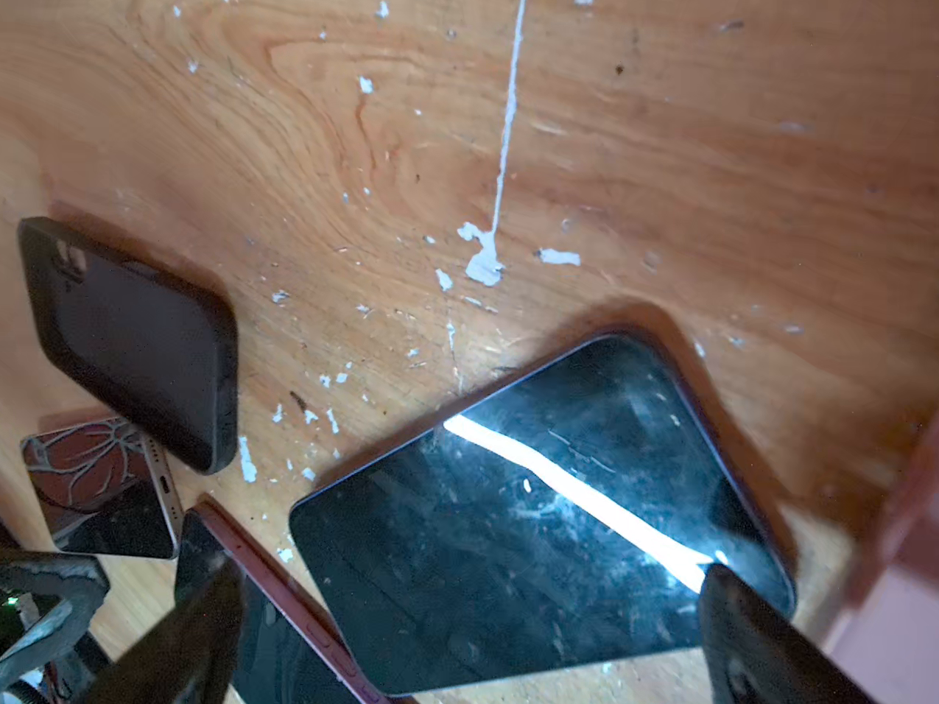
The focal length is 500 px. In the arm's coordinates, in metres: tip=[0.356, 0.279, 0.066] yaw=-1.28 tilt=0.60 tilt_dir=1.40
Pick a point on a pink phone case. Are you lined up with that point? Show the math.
Pink phone case: at (243, 551)
Spot straight below the gripper: (545, 486)
Error right in the picture ≈ -0.140 m
Error up in the picture ≈ -0.072 m
Picture right, in the arm's axes = (cos(yaw), sin(yaw)) = (cos(-1.28), sin(-1.28)) = (0.287, -0.958)
Picture up, in the arm's axes = (-sin(yaw), cos(yaw)) = (0.958, 0.287)
Move = error right × picture right + error up × picture up = -0.140 × (0.287, -0.958) + (-0.072) × (0.958, 0.287) = (-0.109, 0.113) m
New position = tip + move = (0.356, 0.279) + (-0.109, 0.113) = (0.247, 0.392) m
Length of the move = √((-0.109)² + 0.113²) = 0.157 m
Lined up (within 0.02 m)? 0.157 ≥ 0.02, so no
